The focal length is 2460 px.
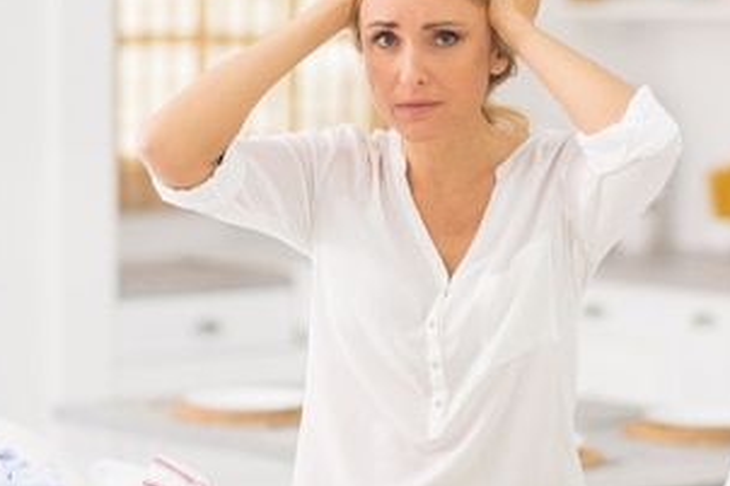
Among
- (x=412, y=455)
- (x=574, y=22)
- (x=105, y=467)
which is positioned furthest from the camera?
(x=574, y=22)

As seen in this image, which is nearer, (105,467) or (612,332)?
(105,467)

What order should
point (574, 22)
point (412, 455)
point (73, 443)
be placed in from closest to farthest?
1. point (412, 455)
2. point (73, 443)
3. point (574, 22)

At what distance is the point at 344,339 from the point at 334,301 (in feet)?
0.16

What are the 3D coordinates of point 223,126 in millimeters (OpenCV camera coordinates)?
(-153, -126, 2671)

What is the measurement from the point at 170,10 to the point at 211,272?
780mm

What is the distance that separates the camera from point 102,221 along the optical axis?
582 cm

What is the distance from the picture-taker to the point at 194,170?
2.67 metres

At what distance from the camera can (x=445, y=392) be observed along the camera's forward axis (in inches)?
104

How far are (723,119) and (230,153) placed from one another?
173 inches

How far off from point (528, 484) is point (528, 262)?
240 millimetres

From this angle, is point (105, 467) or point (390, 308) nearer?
point (390, 308)

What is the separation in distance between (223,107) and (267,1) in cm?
438

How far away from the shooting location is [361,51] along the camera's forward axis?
8.98 ft

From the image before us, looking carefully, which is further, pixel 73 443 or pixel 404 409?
pixel 73 443

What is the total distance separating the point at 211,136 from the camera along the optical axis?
2.66m

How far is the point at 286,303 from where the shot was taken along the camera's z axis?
6468 millimetres

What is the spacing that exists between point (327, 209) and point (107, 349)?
10.6 ft

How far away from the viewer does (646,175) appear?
2.60m

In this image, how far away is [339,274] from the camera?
2680mm

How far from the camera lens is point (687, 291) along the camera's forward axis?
6069mm

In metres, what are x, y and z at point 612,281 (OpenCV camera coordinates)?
(0.63, 0.10, 6.24)

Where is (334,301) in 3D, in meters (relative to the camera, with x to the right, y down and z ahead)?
(-0.03, 0.06, 2.67)
